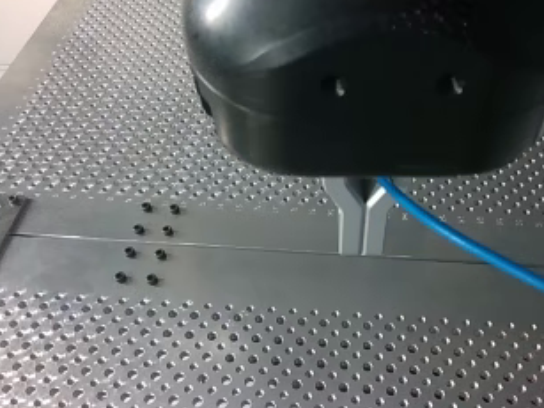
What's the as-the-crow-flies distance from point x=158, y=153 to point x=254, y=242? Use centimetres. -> That's roughly 17.9 centimetres.
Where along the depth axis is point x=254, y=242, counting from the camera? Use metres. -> Depth: 0.554 metres.
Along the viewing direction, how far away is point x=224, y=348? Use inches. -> Maybe 18.8 inches.
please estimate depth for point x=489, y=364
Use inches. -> 17.8 inches.
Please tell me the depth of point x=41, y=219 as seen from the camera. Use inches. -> 23.2 inches, roughly.
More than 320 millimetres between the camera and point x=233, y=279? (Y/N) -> Y.
